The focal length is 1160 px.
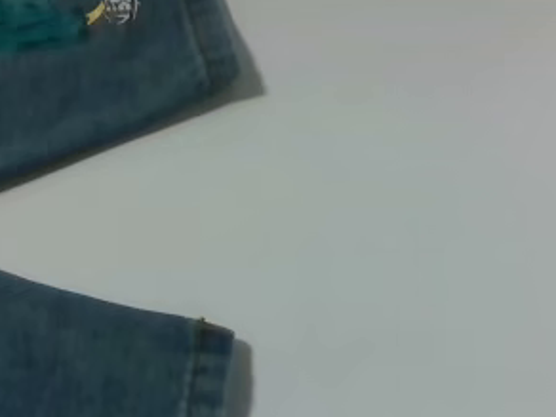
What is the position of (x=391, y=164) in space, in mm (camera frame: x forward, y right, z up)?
(508, 49, 19)

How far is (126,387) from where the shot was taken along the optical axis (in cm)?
42.7

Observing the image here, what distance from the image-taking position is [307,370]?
0.44 meters

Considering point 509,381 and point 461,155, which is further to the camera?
point 461,155

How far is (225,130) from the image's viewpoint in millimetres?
526

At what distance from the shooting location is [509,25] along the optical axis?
0.56 metres

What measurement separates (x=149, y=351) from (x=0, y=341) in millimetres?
59

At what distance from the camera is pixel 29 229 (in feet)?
1.61

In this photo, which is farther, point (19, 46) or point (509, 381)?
point (19, 46)

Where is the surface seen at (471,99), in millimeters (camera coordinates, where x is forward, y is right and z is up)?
(533, 87, 49)

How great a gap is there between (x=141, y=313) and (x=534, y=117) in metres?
0.20

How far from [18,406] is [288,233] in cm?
13.3

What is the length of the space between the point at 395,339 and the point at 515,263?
0.203 feet

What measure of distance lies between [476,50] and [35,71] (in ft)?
0.67

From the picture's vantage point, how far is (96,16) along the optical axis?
0.55 metres

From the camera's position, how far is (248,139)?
52.1 centimetres

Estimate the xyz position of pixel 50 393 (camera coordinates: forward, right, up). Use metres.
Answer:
(0.428, -0.085, -0.069)

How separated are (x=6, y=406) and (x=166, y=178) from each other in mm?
131

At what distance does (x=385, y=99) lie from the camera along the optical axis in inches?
21.07

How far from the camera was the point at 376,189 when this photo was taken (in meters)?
0.50
